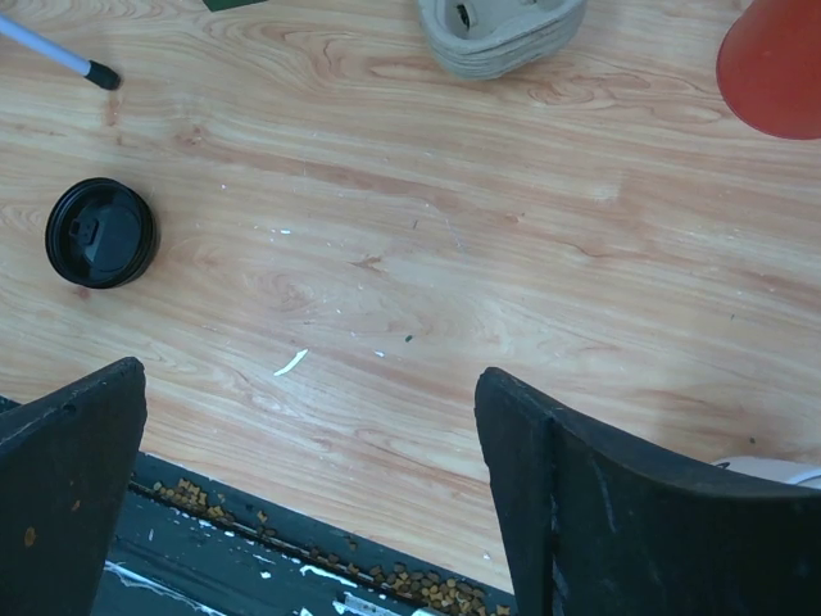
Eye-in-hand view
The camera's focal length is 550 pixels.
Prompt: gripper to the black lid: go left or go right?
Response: left

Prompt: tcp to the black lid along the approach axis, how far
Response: ~26.9 cm

